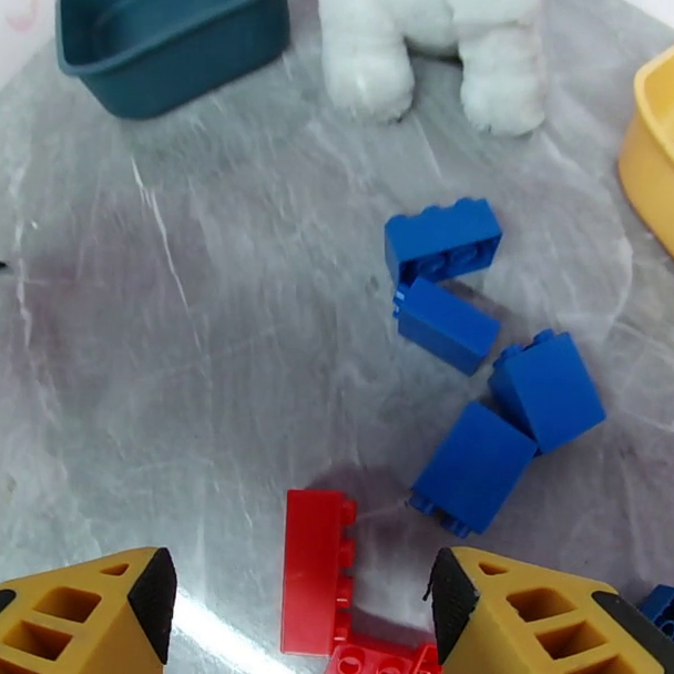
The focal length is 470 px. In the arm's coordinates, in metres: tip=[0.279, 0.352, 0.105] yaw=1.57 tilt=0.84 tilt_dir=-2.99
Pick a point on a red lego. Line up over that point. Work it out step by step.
Red lego: at (316, 621)
Where the gripper would land: (338, 545)
Error right in the picture: about -0.008 m
Error up in the picture: about -0.030 m
Picture right, in the arm's axes = (cos(yaw), sin(yaw)) = (cos(1.57), sin(1.57)) = (0.001, 1.000)
Picture up, in the arm's axes = (-sin(yaw), cos(yaw)) = (-1.000, 0.001)
Move = error right * picture right + error up * picture up = -0.008 * (0.001, 1.000) + (-0.030) * (-1.000, 0.001) = (0.030, -0.008) m
Goal = tip + move = (0.279, 0.352) + (0.030, -0.008) = (0.309, 0.344) m
Distance to move = sqrt(0.030^2 + (-0.008)^2) = 0.031 m
Already lined up (within 0.02 m)? 0.031 >= 0.02, so no
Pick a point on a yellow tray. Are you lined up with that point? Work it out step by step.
Yellow tray: at (661, 151)
Where the gripper would land: (338, 545)
Error right in the picture: about 0.159 m
Error up in the picture: about 0.145 m
Picture right, in the arm's axes = (cos(yaw), sin(yaw)) = (cos(1.57), sin(1.57)) = (0.001, 1.000)
Picture up, in the arm's axes = (-sin(yaw), cos(yaw)) = (-1.000, 0.001)
Move = error right * picture right + error up * picture up = 0.159 * (0.001, 1.000) + 0.145 * (-1.000, 0.001) = (-0.145, 0.159) m
Goal = tip + move = (0.279, 0.352) + (-0.145, 0.159) = (0.134, 0.511) m
Distance to move = sqrt((-0.145)^2 + 0.159^2) = 0.215 m
Lined up (within 0.02 m)? 0.215 >= 0.02, so no
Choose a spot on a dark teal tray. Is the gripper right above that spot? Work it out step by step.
Dark teal tray: at (146, 57)
Where the gripper would land: (338, 545)
Error right in the picture: about -0.094 m
Error up in the picture: about 0.238 m
Picture right, in the arm's axes = (cos(yaw), sin(yaw)) = (cos(1.57), sin(1.57)) = (0.001, 1.000)
Picture up, in the arm's axes = (-sin(yaw), cos(yaw)) = (-1.000, 0.001)
Move = error right * picture right + error up * picture up = -0.094 * (0.001, 1.000) + 0.238 * (-1.000, 0.001) = (-0.238, -0.094) m
Goal = tip + move = (0.279, 0.352) + (-0.238, -0.094) = (0.041, 0.258) m
Distance to move = sqrt((-0.238)^2 + (-0.094)^2) = 0.256 m
Lined up (within 0.02 m)? 0.256 >= 0.02, so no
